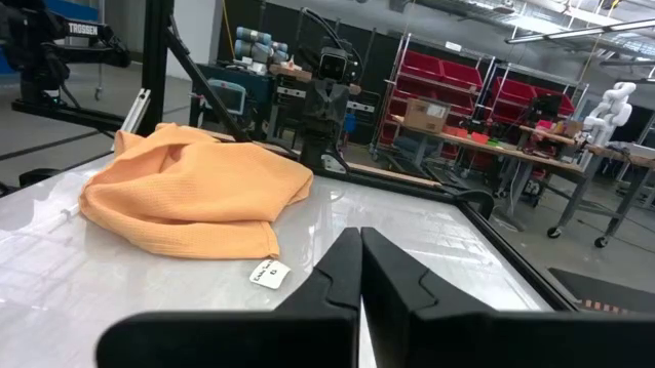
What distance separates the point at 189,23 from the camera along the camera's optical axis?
473.1cm

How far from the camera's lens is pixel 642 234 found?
4.07m

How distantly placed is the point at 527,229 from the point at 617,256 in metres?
0.87

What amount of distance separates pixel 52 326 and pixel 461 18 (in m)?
5.32

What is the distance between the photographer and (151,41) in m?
0.67

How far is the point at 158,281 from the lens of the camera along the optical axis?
0.33 metres

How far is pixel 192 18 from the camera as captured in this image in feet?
15.47

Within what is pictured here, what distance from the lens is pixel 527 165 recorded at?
351.2 centimetres

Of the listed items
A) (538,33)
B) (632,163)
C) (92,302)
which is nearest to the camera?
(92,302)

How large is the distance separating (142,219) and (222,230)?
3.70 inches

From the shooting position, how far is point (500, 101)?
4.62m

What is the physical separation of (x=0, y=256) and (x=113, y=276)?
0.332 feet

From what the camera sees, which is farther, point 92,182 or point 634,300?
point 634,300

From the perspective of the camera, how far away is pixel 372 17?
445.1 cm

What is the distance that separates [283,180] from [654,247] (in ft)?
16.50

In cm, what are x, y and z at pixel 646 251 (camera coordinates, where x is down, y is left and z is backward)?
(74.0, -348.3, -357.6)

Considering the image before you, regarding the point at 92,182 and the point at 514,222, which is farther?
the point at 514,222

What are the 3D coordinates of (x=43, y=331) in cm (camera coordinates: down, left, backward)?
(11.2, 21.6, -25.0)

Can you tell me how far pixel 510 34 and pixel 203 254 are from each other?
5522mm

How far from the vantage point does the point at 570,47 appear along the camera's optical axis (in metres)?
4.77

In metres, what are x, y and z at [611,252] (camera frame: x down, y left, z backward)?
(0.696, -2.876, -3.311)

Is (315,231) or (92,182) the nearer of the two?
(92,182)

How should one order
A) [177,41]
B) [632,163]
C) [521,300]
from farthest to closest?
[632,163], [177,41], [521,300]
